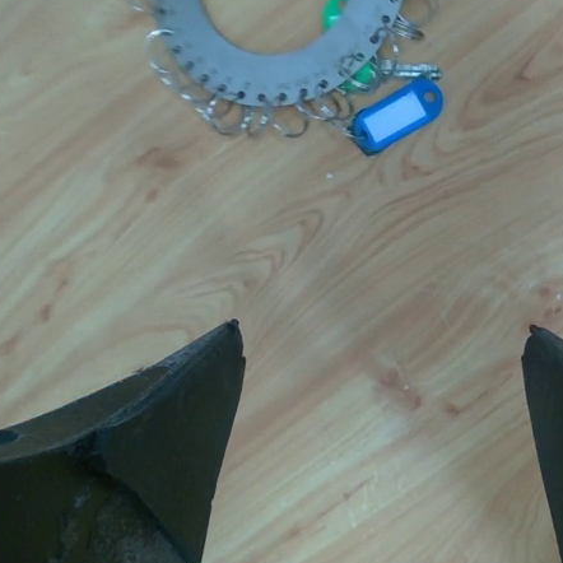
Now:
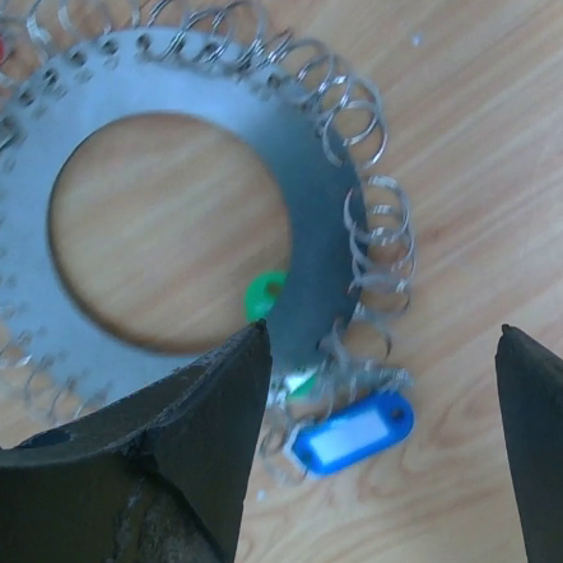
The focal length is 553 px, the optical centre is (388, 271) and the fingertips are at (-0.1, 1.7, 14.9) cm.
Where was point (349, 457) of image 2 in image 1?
[395, 137]
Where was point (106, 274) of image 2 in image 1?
[232, 6]
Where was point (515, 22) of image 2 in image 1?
out of view
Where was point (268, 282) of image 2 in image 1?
out of view
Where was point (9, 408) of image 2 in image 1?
[168, 105]
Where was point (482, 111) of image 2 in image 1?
out of view
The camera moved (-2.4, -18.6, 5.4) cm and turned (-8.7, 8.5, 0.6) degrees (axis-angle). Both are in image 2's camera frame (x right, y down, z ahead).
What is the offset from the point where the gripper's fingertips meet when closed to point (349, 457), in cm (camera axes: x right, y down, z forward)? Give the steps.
In image 1: (395, 137)
Lens distortion: small
Corrected for the turn = (395, 137) rotated by (8.7, -8.5, -0.6) degrees = (309, 42)
Parallax in y = 42 − 457 = -415 px
Pixels from centre = 42 − 271 = -229 px
Depth = (focal length × move down − pixels from centre × move ahead) ÷ parallax = (553 × (-18.6) − (-229) × 5.4) ÷ (-415) = (-10285.8 − (-1236.6)) ÷ (-415) = -9049.2 ÷ (-415) = 21.8 cm
Right of the camera = (x − centre x) × depth ÷ focal length = (349 − 388) × 21.8 ÷ 553 = -1.5 cm
Down from the camera = (y − centre y) × depth ÷ focal length = (457 − 271) × 21.8 ÷ 553 = 7.3 cm
From the fingertips = (right, down, depth) − fingertips = (-1.5, 7.3, 21.8) − (-0.1, 1.7, 14.9) = (-1.4, 5.6, 6.9) cm
Between the fingers? no
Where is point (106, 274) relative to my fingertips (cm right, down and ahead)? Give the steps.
In image 1: (232, 6)
Lens distortion: small
Corrected for the turn = (232, 6) rotated by (8.7, -8.5, -0.6) degrees = (115, -124)
Parallax in y = -124 − 274 = -398 px
Pixels from centre = -124 − 271 = -395 px
Depth = (focal length × move down − pixels from centre × move ahead) ÷ parallax = (553 × (-18.6) − (-395) × 5.4) ÷ (-398) = (-10285.8 − (-2133)) ÷ (-398) = -8152.8 ÷ (-398) = 20.5 cm
Right of the camera = (x − centre x) × depth ÷ focal length = (106 − 388) × 20.5 ÷ 553 = -10.5 cm
Down from the camera = (y − centre y) × depth ÷ focal length = (274 − 271) × 20.5 ÷ 553 = 0.1 cm
From the fingertips = (right, down, depth) − fingertips = (-10.5, 0.1, 20.5) − (-0.1, 1.7, 14.9) = (-10.4, -1.6, 5.6) cm
Between the fingers? no
